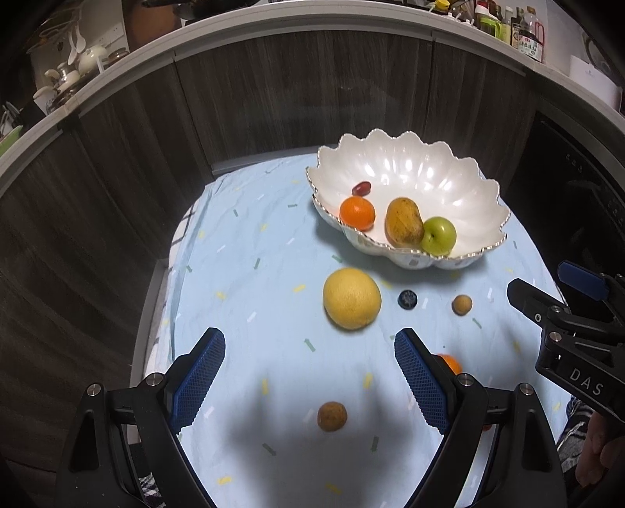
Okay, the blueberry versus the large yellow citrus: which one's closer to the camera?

the large yellow citrus

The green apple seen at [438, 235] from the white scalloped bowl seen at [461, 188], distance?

approx. 15.4 cm

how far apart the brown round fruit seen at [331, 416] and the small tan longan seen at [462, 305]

approx. 17.8 cm

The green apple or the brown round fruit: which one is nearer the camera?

the brown round fruit

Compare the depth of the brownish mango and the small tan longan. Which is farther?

the brownish mango

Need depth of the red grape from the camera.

approx. 33.7 cm

